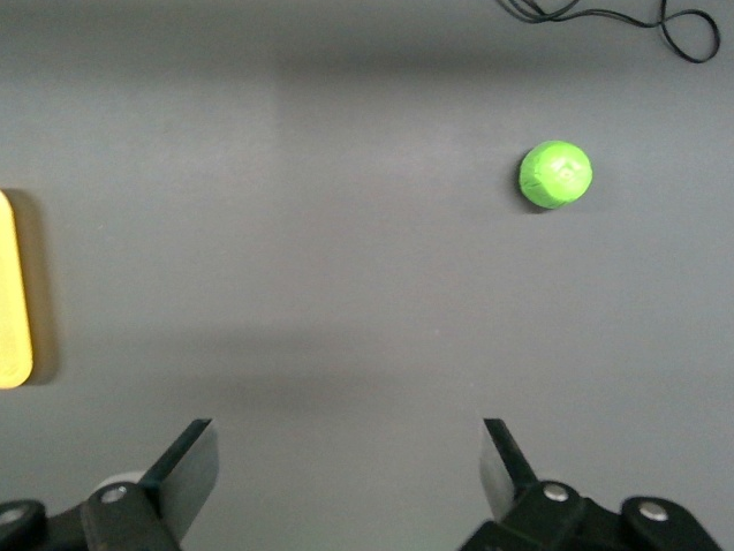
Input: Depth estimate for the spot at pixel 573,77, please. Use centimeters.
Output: 52.8 centimeters
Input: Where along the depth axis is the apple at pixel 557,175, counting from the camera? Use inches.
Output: 18.7 inches
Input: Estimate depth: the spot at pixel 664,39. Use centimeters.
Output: 51.8 centimeters
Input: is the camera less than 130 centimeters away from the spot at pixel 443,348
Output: Yep
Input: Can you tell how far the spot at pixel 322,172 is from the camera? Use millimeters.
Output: 556 millimeters
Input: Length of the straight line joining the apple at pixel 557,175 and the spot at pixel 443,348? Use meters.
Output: 0.252 meters
